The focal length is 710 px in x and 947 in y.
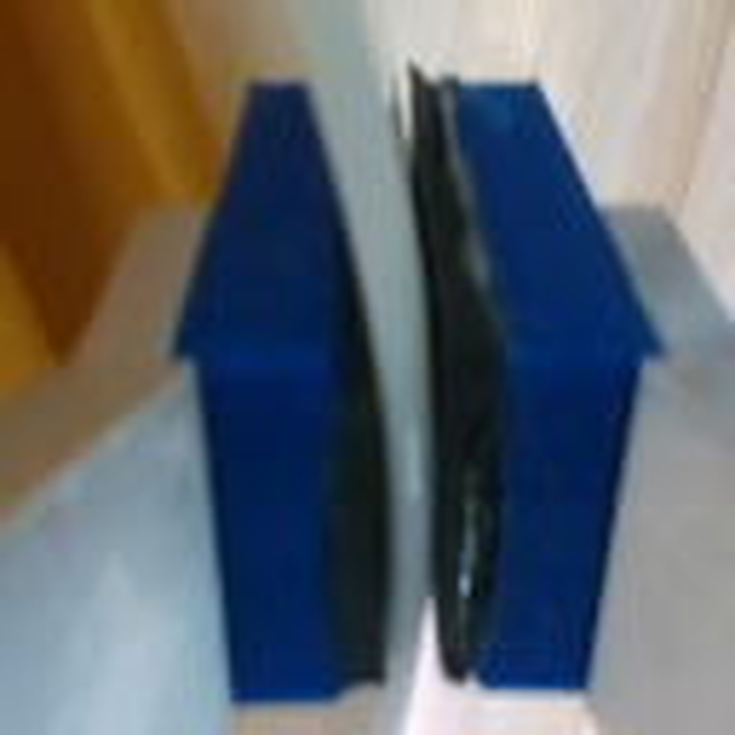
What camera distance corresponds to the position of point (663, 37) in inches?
13.81

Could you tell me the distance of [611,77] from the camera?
0.352 meters

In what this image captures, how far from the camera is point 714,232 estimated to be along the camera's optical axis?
383 mm

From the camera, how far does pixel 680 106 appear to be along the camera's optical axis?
36.1 cm

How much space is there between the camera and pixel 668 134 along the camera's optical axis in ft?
1.196

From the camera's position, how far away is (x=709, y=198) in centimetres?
37.7

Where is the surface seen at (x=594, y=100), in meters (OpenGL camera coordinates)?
(0.112, 0.098, -0.353)

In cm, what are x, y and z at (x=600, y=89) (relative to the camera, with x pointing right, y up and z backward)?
(11.4, 10.2, -35.2)

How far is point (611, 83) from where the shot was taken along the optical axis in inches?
13.88

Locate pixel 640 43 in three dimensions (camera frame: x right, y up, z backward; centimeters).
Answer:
(13.3, 11.8, -35.0)

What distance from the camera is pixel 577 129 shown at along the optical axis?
35.6cm

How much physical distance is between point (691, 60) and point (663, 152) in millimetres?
35

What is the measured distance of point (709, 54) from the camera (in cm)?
35.7
